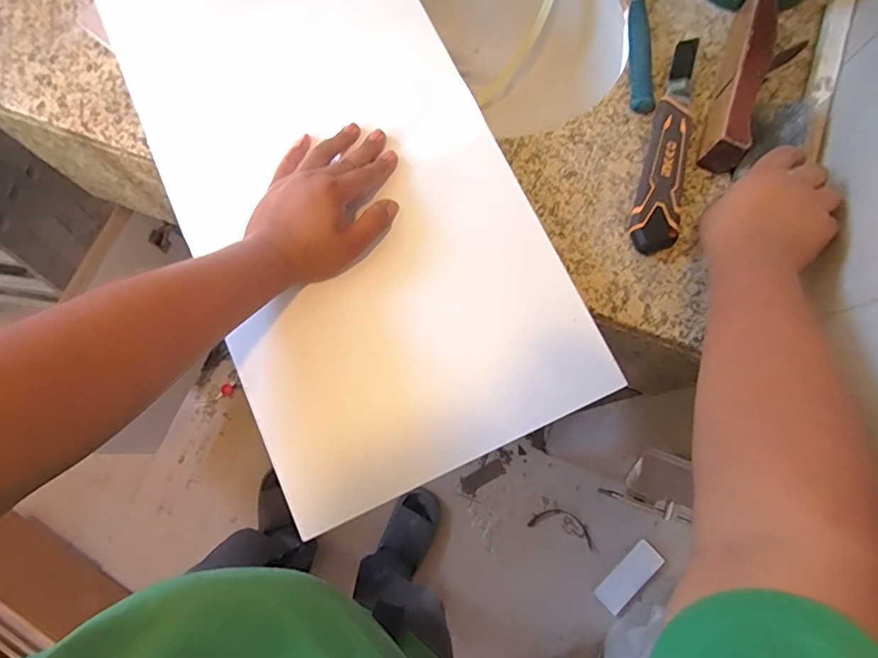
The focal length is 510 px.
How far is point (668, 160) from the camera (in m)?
0.51
